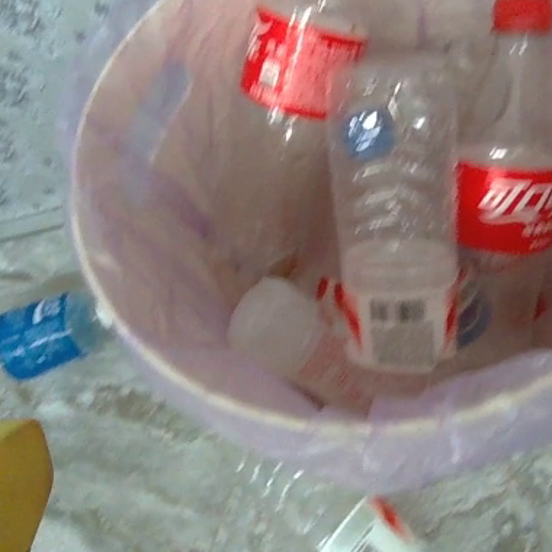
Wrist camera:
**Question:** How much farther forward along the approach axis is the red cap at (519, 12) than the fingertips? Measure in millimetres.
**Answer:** Close to 233 millimetres.

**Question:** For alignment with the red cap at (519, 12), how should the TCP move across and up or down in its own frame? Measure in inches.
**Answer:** It's 3.9 inches to the right and 2.0 inches up in the gripper's frame.

